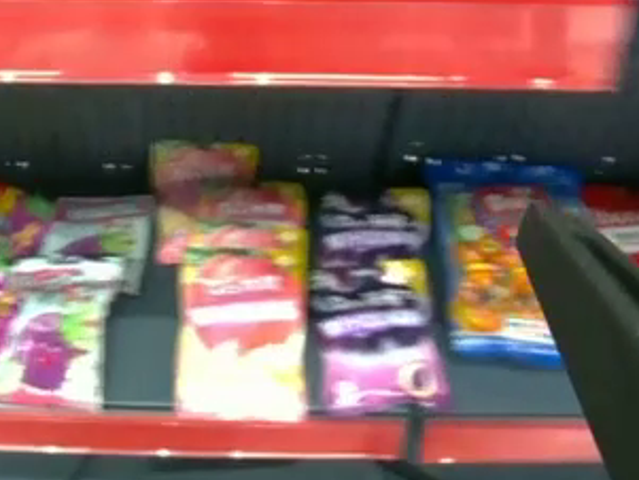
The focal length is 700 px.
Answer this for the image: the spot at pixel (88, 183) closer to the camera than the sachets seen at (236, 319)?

No.

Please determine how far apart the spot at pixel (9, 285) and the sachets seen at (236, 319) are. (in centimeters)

Just about 21.8 centimeters.

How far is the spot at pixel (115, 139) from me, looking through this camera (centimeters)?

About 72.8 centimeters from the camera.

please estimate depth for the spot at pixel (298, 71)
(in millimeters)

It's 300 millimeters away.

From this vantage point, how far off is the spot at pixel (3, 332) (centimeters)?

Looks like 60.6 centimeters.

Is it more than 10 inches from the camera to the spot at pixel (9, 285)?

Yes.

